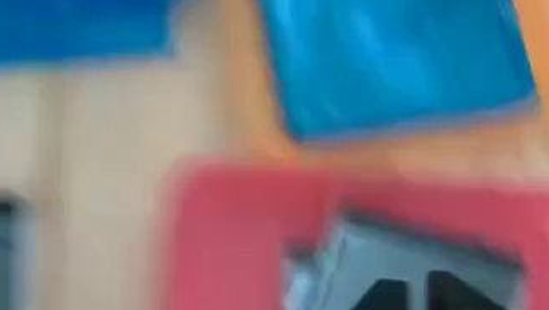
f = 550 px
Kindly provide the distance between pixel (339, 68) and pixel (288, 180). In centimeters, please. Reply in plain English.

Estimated: 7.5 centimetres.

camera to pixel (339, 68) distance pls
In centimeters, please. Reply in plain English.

The camera is 33.3 centimetres from pixel (339, 68).

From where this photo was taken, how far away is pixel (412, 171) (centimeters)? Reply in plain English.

Roughly 33.0 centimetres.

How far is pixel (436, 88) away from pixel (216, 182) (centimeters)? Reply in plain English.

Roughly 14.7 centimetres in a straight line.

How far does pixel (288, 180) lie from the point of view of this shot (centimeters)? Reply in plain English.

Looks like 31.8 centimetres.

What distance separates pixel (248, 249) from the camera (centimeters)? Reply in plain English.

It's 30.5 centimetres away.

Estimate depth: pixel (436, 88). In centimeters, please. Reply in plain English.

It's 33.9 centimetres away.

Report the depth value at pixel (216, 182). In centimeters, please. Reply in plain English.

It's about 31.2 centimetres away.

